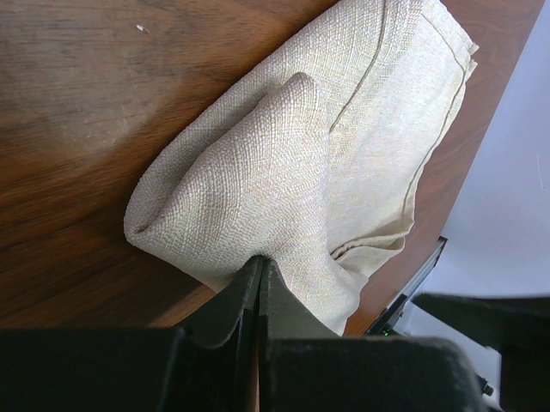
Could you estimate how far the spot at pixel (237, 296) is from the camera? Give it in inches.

Around 3.8in.

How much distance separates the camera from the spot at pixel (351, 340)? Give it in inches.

Around 1.3in.

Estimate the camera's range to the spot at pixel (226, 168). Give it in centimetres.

Around 10.5cm.

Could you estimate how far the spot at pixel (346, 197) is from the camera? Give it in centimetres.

Around 21.3cm.

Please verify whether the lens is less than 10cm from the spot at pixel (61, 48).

Yep.

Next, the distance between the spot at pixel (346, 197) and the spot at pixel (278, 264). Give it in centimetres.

Around 8.5cm.

